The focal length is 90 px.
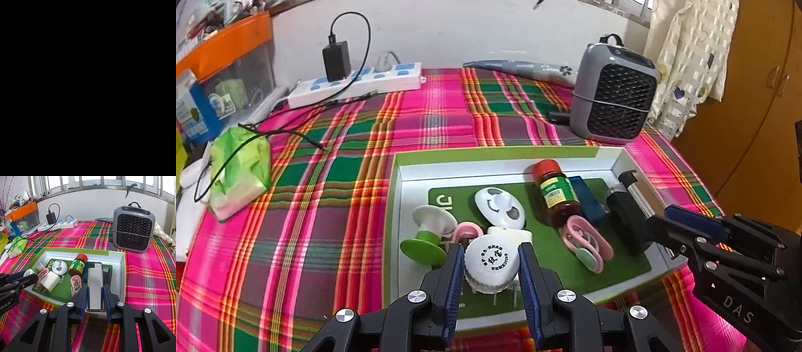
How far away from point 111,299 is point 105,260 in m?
0.153

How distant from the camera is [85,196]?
1.516ft

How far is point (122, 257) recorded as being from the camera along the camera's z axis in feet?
0.668

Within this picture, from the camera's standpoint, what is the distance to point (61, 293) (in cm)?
17.8

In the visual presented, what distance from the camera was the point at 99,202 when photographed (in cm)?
47.3

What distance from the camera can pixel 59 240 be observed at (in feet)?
1.095

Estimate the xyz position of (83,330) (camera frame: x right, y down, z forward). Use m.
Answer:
(-0.011, 0.115, 0.124)

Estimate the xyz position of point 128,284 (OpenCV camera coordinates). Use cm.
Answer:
(8.7, 4.5, 17.5)

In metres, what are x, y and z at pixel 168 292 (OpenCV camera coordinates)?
(0.188, 0.068, 0.137)

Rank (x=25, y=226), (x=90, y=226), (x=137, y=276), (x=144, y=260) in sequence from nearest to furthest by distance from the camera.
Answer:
1. (x=137, y=276)
2. (x=144, y=260)
3. (x=90, y=226)
4. (x=25, y=226)

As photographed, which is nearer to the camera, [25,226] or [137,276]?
[137,276]

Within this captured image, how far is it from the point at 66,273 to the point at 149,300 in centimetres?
20.1

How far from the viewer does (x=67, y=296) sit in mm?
173

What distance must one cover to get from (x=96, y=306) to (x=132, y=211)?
0.700 feet

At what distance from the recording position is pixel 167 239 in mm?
305

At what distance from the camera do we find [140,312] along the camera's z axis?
0.064 m

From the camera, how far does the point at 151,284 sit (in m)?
0.163

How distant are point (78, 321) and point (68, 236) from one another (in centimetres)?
34.2

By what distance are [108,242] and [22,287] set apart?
27.0cm

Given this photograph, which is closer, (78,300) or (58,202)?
(78,300)

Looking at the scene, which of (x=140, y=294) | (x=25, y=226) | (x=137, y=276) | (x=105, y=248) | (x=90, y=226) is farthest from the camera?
(x=25, y=226)

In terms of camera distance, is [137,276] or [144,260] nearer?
[137,276]

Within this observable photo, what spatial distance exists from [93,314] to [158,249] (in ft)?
1.011
